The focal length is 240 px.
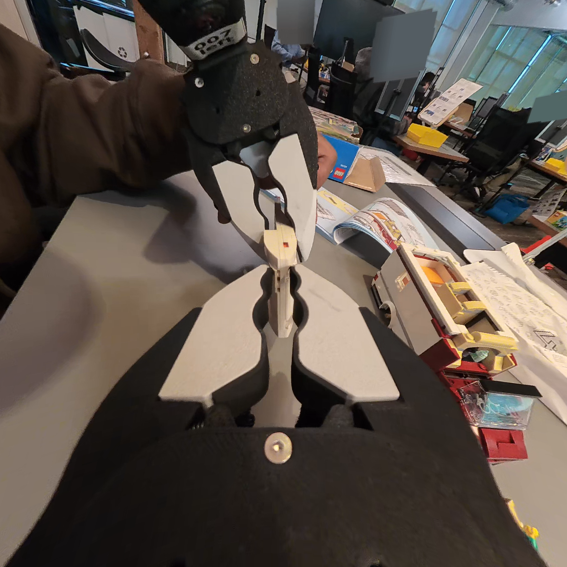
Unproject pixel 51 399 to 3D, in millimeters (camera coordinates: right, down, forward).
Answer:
(-146, 73, 149)

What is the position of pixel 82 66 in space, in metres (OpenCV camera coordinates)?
(-0.361, -0.388, 0.427)

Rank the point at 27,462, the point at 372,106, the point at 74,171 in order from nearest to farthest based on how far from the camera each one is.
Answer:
1. the point at 27,462
2. the point at 74,171
3. the point at 372,106

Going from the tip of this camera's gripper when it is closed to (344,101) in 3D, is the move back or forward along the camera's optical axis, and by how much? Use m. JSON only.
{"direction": "forward", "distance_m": 1.881}

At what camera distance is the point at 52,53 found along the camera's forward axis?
3.107 m

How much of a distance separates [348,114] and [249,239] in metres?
2.388

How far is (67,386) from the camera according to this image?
15.6 cm

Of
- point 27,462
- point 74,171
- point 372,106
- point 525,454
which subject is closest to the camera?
point 27,462

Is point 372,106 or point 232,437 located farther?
point 372,106

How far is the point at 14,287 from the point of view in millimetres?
214

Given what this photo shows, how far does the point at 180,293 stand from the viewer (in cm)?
22.6

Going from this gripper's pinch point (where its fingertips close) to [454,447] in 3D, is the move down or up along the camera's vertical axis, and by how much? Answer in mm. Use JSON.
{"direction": "down", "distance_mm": 45}

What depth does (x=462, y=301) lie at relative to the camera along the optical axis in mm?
236

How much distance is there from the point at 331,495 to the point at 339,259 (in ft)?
0.976

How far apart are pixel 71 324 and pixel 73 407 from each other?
0.214 feet

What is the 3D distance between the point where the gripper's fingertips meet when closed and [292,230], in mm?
45

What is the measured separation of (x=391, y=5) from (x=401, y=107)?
15.788ft

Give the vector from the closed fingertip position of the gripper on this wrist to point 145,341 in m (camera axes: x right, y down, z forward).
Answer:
(-0.108, 0.055, 0.043)

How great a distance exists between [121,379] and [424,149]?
2.630 m

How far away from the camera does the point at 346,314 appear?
0.092 m

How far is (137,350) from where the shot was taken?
182 millimetres

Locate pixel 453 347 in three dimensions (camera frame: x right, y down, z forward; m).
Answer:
(0.131, 0.049, 0.183)

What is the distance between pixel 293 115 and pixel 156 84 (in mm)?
154

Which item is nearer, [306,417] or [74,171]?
[306,417]

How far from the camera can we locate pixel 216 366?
0.235ft

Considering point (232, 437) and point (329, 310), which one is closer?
point (232, 437)

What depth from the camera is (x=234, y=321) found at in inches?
3.47
